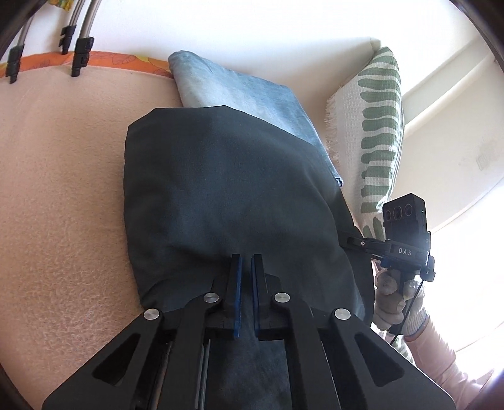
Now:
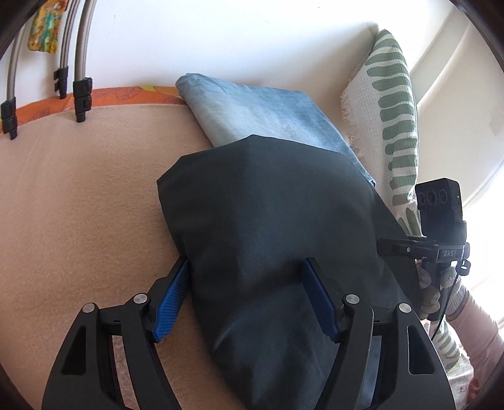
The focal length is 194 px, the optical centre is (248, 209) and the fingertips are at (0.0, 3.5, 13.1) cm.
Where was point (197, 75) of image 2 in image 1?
[189, 53]
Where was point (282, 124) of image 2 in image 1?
[258, 110]
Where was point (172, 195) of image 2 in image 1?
[137, 143]
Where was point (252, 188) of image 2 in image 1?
[208, 150]
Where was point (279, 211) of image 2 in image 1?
[230, 177]
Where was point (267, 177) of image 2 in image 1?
[225, 144]
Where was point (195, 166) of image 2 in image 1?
[163, 120]
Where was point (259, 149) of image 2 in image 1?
[226, 118]
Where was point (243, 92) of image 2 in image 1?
[228, 76]
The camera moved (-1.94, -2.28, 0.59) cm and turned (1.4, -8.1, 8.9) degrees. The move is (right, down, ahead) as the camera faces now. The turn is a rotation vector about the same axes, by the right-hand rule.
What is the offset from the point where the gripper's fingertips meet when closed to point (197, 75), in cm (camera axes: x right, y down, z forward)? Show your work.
Same point in image 1: (189, 53)
Lens distortion: too large to triangulate
Depth by eye ≈ 23.2 cm
Right of the camera ≈ -7.6 cm
Down from the camera ≈ -20.1 cm
Offset = (right, down, depth) − fingertips = (-7.6, -20.1, 23.2) − (0.0, 3.5, 13.1) = (-7.6, -23.6, 10.1) cm
Between the fingers? no
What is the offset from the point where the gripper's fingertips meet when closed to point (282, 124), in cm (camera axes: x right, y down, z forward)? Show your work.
Same point in image 1: (258, 110)
Lens distortion: too large to triangulate
Depth by eye ≈ 26.1 cm
Right of the camera ≈ 4.9 cm
Down from the camera ≈ -12.4 cm
Offset = (right, down, depth) − fingertips = (4.9, -12.4, 26.1) − (0.0, 3.5, 13.1) = (4.9, -15.9, 13.0) cm
Between the fingers? no
